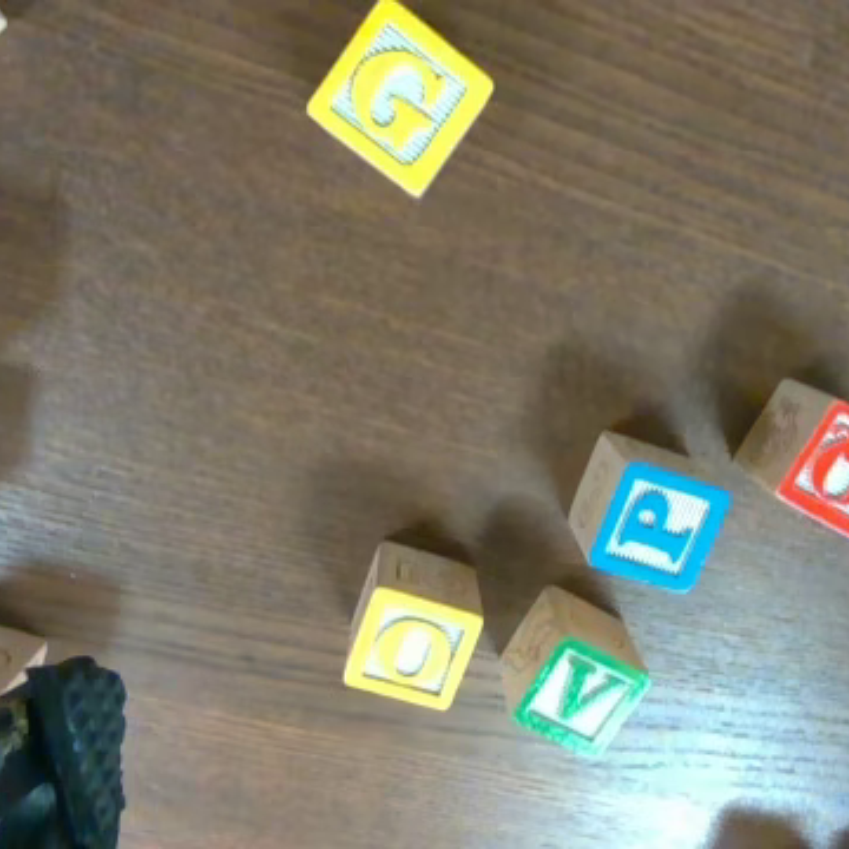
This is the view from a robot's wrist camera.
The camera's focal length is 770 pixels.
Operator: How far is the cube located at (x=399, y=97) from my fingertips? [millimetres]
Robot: 130 mm
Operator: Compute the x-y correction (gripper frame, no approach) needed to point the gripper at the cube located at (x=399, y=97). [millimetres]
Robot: 21 mm left, 63 mm up
